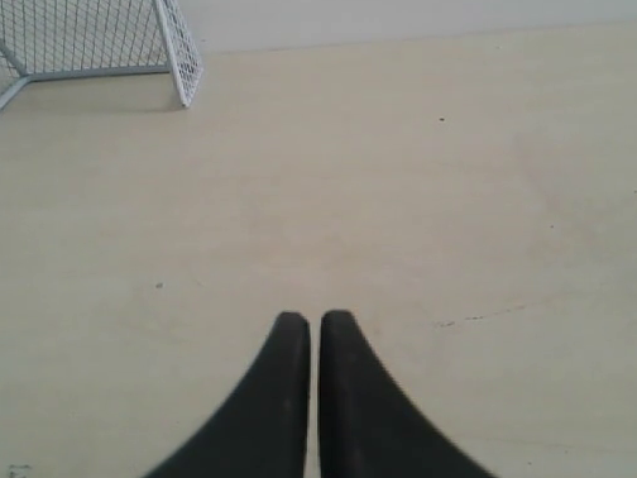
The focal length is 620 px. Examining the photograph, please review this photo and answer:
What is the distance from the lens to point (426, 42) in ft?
2.12

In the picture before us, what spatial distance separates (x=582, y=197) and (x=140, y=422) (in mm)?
308

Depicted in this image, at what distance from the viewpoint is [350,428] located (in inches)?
3.13

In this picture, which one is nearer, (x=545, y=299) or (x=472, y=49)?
(x=545, y=299)

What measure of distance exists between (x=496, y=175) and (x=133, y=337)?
27.1 cm

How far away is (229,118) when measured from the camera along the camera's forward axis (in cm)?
56.0

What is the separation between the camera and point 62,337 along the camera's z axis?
0.37 meters

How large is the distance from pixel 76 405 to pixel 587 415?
252 millimetres

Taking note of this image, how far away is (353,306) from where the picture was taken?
0.36 metres

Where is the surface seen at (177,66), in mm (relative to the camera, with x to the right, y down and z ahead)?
(-129, -158, 562)

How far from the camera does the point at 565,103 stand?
522 mm

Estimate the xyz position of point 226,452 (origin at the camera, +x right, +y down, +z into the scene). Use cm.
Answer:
(-1.0, 2.4, 7.3)

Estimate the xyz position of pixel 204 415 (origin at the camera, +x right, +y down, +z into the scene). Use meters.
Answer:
(-0.057, 0.087, 0.319)

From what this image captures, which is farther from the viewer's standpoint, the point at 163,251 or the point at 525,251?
the point at 163,251

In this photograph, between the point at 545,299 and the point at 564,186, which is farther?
the point at 564,186

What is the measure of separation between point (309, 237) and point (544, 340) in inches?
6.30

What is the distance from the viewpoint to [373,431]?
79 mm

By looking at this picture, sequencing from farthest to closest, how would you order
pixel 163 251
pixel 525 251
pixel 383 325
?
1. pixel 163 251
2. pixel 525 251
3. pixel 383 325

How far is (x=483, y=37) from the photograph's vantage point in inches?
25.38

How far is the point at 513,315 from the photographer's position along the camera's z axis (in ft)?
1.14

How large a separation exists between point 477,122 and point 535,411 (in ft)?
0.91

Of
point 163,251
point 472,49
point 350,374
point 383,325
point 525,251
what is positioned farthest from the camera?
point 472,49

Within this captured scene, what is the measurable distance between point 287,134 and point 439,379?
10.75 inches
